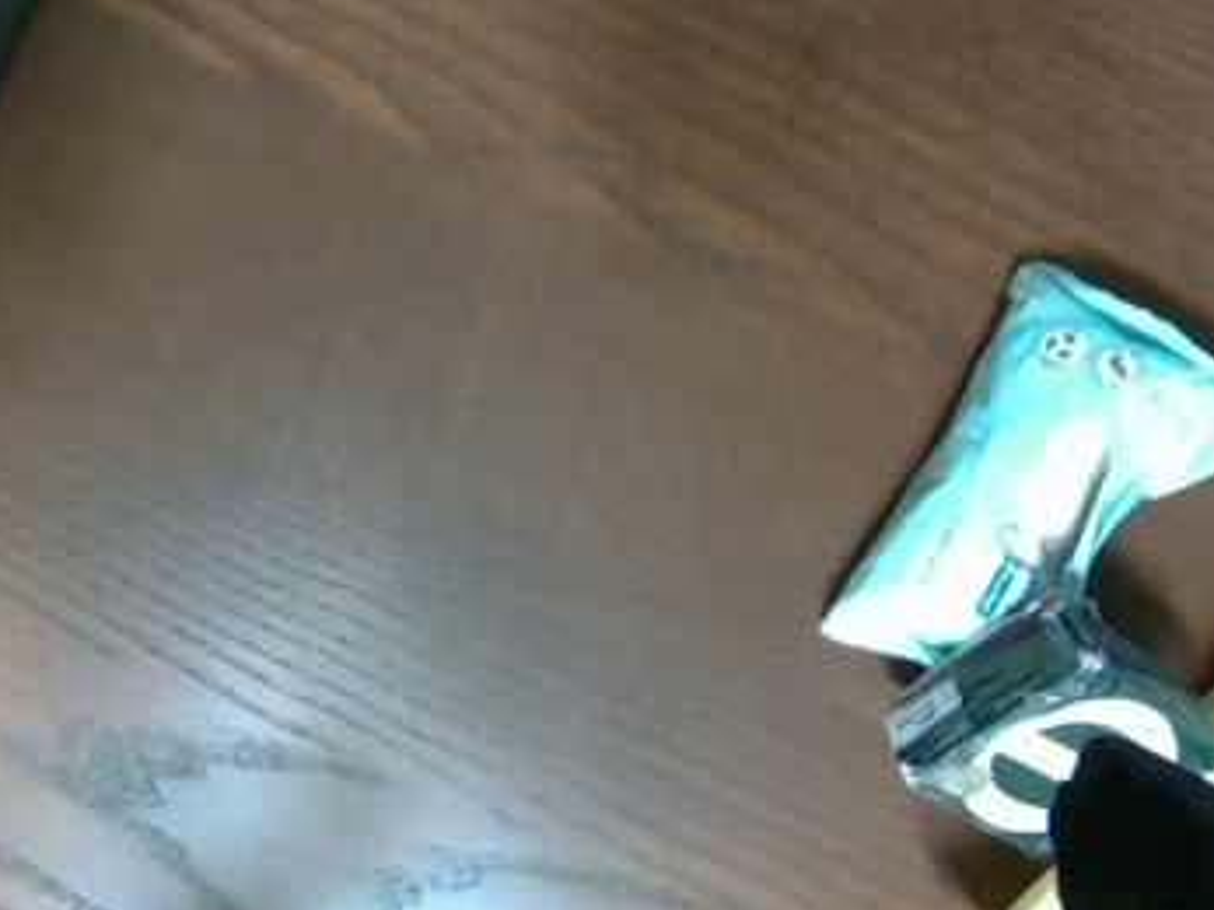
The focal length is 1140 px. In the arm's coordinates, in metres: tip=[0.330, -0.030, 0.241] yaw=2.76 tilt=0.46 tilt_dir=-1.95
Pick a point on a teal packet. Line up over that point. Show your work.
Teal packet: at (1103, 418)
Spot straight below the gripper: (490, 522)
Error right in the picture ≈ 0.168 m
Error up in the picture ≈ 0.033 m
Picture right, in the arm's axes = (cos(yaw), sin(yaw)) = (cos(2.76), sin(2.76)) = (-0.928, 0.372)
Picture up, in the arm's axes = (-sin(yaw), cos(yaw)) = (-0.372, -0.928)
Move = error right · picture right + error up · picture up = 0.168 · (-0.928, 0.372) + 0.033 · (-0.372, -0.928) = (-0.168, 0.032) m
Target = tip + move = (0.330, -0.030) + (-0.168, 0.032) = (0.162, 0.002) m
Length of the move = √((-0.168)² + 0.032²) = 0.171 m
Lined up already (within 0.02 m)? 0.171 ≥ 0.02, so no
